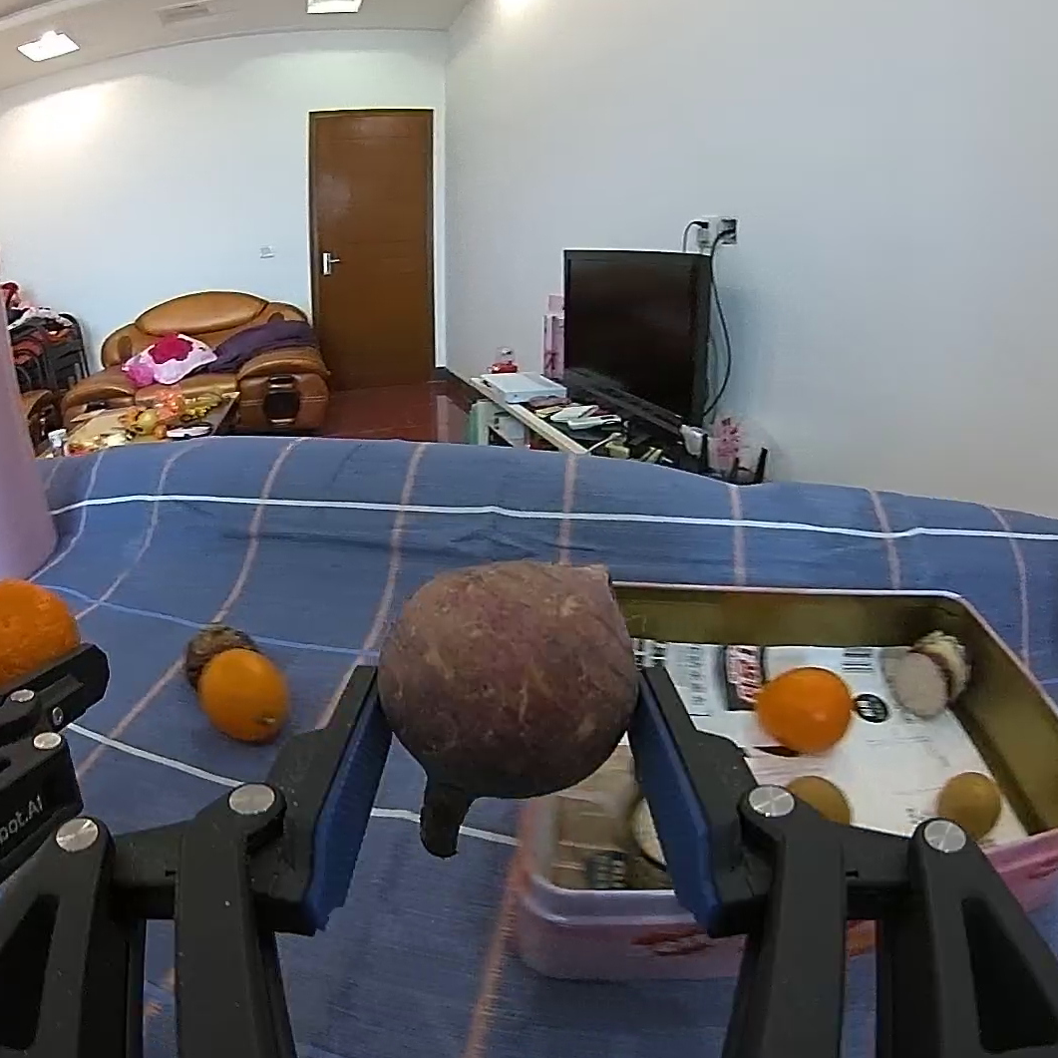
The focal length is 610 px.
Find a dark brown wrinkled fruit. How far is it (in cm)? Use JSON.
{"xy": [507, 670], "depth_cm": 9.1}
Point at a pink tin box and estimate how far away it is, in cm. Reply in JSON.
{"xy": [573, 931], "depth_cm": 12.6}
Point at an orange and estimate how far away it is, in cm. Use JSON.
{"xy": [806, 706], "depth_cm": 20.9}
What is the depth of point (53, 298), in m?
3.18
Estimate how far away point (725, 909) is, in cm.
5.9
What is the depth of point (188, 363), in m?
3.01
